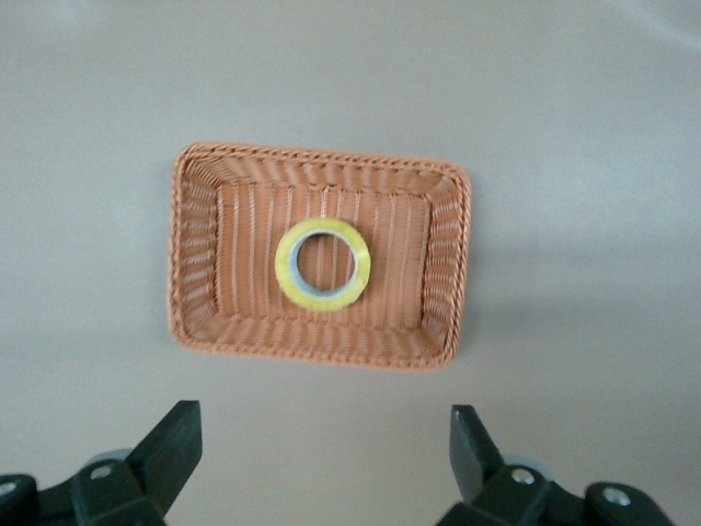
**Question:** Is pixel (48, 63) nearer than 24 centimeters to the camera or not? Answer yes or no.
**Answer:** No.

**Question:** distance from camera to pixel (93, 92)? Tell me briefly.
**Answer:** Close to 53.7 centimeters.

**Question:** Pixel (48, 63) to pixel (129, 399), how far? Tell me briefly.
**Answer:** ~44.8 centimeters

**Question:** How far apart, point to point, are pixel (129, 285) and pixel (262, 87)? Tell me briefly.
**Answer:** Somewhere around 31.1 centimeters.

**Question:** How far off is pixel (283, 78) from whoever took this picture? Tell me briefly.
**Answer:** Approximately 53.3 centimeters.

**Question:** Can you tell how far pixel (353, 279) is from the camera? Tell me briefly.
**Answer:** Around 51.8 centimeters.

